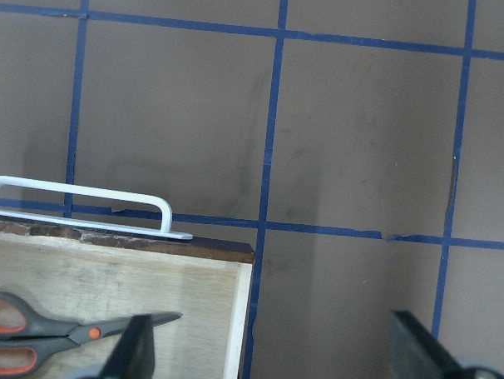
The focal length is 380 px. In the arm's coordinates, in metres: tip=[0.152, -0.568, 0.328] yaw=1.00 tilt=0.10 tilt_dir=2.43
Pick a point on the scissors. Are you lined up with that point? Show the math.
Scissors: pixel (27, 341)
Where the gripper would land: (252, 253)
Gap right in the image ≈ -0.208 m
Gap up in the image ≈ -0.087 m
Image right, in the arm's axes = (cos(yaw), sin(yaw)) = (cos(1.00), sin(1.00)) = (0.540, 0.841)
Image up, in the arm's axes = (-sin(yaw), cos(yaw)) = (-0.841, 0.540)
Move = gap right * image right + gap up * image up = -0.208 * (0.540, 0.841) + (-0.087) * (-0.841, 0.540) = (-0.039, -0.222) m
Target = tip + move = (0.152, -0.568) + (-0.039, -0.222) = (0.113, -0.790) m
Length of the move = sqrt((-0.039)^2 + (-0.222)^2) = 0.225 m
Lined up (within 0.02 m)? 0.225 >= 0.02, so no
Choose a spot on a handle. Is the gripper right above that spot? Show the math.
Handle: pixel (33, 324)
Where the gripper would land: (252, 253)
Gap right in the image ≈ -0.204 m
Gap up in the image ≈ -0.071 m
Image right, in the arm's axes = (cos(yaw), sin(yaw)) = (cos(1.00), sin(1.00)) = (0.540, 0.841)
Image up, in the arm's axes = (-sin(yaw), cos(yaw)) = (-0.841, 0.540)
Move = gap right * image right + gap up * image up = -0.204 * (0.540, 0.841) + (-0.071) * (-0.841, 0.540) = (-0.050, -0.210) m
Target = tip + move = (0.152, -0.568) + (-0.050, -0.210) = (0.102, -0.778) m
Length of the move = sqrt((-0.050)^2 + (-0.210)^2) = 0.216 m
Lined up (within 0.02 m)? 0.216 >= 0.02, so no
